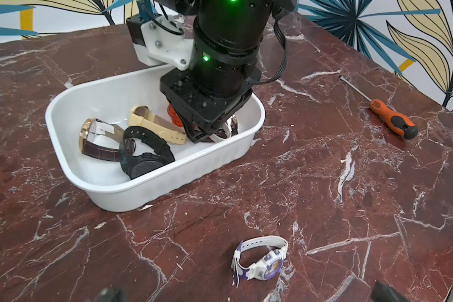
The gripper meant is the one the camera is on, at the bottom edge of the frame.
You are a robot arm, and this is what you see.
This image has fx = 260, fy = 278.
### How far the fingers are from the white storage box near x=192, y=174?
23.3 cm

### How far sideways must you move the gripper to be aligned with the white-and-purple watch near x=263, y=259?
right 1.6 cm

### What's the approach distance from the fingertips to the white-and-purple watch near x=263, y=259?
12.6 cm

